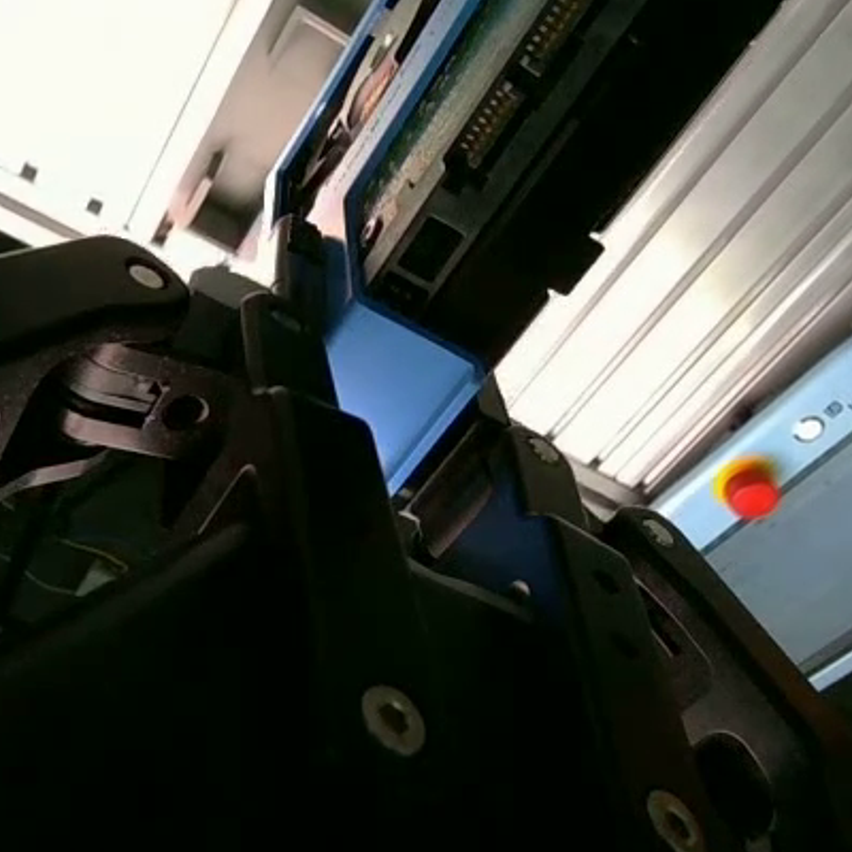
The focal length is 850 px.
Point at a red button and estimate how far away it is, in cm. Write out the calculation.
Position in the image: (750, 493)
Endpoints: (727, 506), (775, 482)
Size in the image = sqrt((775 - 727)^2 + (506 - 482)^2) = 54 px
Physical size: about 3.0 cm
Distance = focal length * physical size / size in the image = 850 * 3.0 / 54 = 47.2 cm
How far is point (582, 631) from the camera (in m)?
0.088
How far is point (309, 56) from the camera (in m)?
0.424
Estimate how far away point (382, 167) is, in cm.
15.6
